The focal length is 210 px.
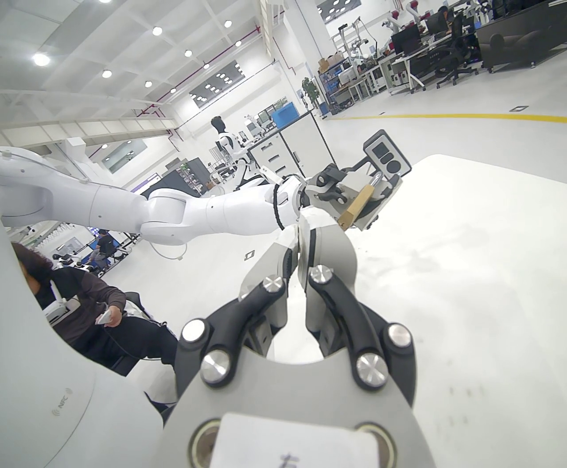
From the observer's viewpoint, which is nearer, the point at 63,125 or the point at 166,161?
the point at 63,125

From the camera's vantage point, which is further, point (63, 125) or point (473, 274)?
point (63, 125)

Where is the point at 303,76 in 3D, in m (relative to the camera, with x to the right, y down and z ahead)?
(0.629, -4.157, 6.057)

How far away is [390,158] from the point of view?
0.976 feet

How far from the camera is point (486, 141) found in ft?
5.816

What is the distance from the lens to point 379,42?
204.04 inches

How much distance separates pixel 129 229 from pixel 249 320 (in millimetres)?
516

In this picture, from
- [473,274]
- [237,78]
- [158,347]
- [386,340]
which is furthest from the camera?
[237,78]

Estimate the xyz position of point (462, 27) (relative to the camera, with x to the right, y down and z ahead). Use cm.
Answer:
(311.9, -331.0, 328.7)

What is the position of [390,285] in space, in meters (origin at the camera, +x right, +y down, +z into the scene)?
(0.186, 0.111, 0.356)

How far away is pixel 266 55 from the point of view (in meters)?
6.051

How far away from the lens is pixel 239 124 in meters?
6.246

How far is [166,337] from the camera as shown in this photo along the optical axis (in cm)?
114.0

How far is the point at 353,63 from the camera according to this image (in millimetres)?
5382

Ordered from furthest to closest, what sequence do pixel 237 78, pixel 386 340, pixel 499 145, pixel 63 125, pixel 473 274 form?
pixel 237 78 > pixel 63 125 > pixel 499 145 > pixel 473 274 > pixel 386 340

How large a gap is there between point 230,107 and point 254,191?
6.793 meters

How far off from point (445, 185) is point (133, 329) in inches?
55.00

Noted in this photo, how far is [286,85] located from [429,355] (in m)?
7.305

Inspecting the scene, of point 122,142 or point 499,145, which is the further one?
point 122,142

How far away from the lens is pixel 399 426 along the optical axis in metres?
0.049

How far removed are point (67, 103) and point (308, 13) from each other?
19.903 feet

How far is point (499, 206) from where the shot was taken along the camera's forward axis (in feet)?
1.153

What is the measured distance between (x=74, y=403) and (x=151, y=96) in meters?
7.531
